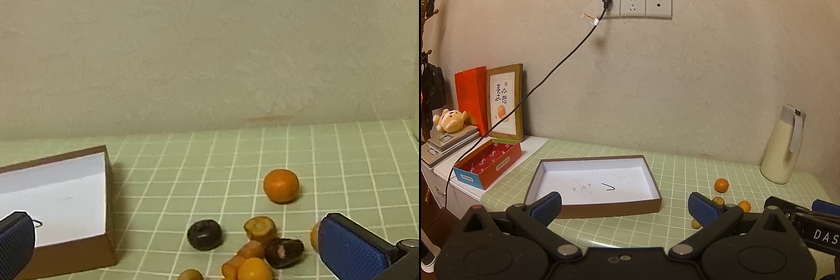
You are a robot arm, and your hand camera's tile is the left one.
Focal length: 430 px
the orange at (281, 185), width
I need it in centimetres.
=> Something like 4.6 cm.
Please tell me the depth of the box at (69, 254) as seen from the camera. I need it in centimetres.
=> Somewhere near 44.3 cm.
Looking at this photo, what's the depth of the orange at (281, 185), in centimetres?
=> Estimated at 49.3 cm.
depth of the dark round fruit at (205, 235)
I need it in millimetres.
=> Looks like 454 mm.
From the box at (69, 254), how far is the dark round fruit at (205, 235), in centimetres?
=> About 15.0 cm, straight-line.
